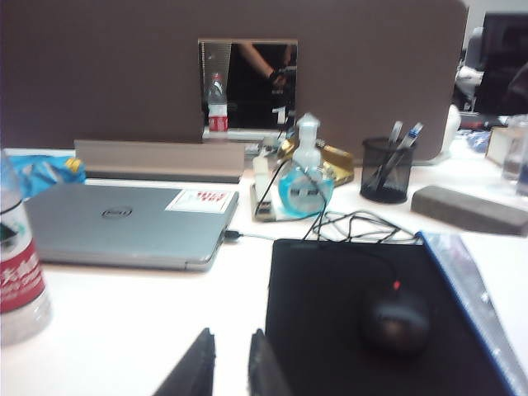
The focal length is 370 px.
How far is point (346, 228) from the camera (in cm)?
56.3
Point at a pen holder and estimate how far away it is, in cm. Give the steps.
Position in the image: (388, 164)
Edge pixels: (380, 201), (388, 145)
Apparent size = √((388 - 380)² + (201 - 145)²) = 57 px
True size ≈ 9.9 cm
Depth = focal length · true size / apparent size = 370 · 9.9 / 57 = 64.3 cm
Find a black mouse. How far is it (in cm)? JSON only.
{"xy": [394, 321], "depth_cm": 32.6}
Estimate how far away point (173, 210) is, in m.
0.559
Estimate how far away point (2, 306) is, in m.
0.317
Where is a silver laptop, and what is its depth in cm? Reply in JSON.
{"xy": [142, 227], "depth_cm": 50.8}
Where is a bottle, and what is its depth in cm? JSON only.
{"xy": [25, 305], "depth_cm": 33.1}
